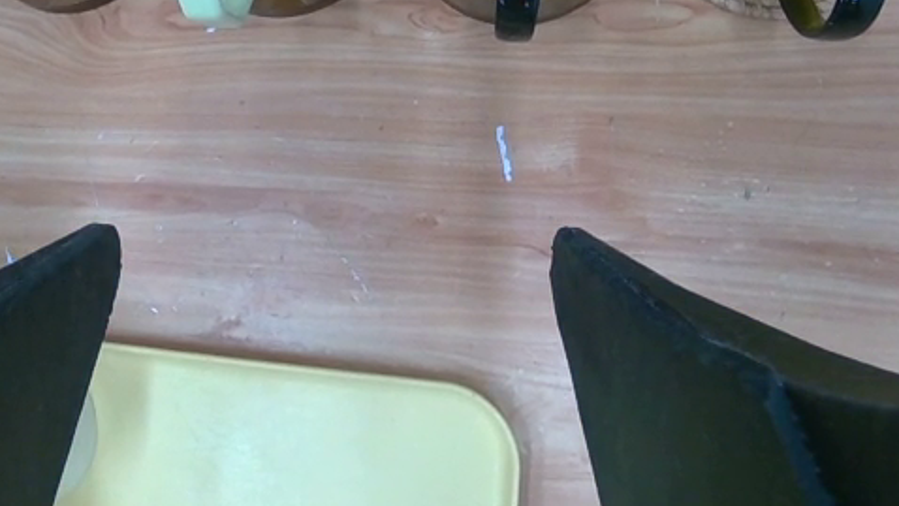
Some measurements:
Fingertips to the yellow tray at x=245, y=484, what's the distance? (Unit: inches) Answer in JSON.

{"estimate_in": 9.5}

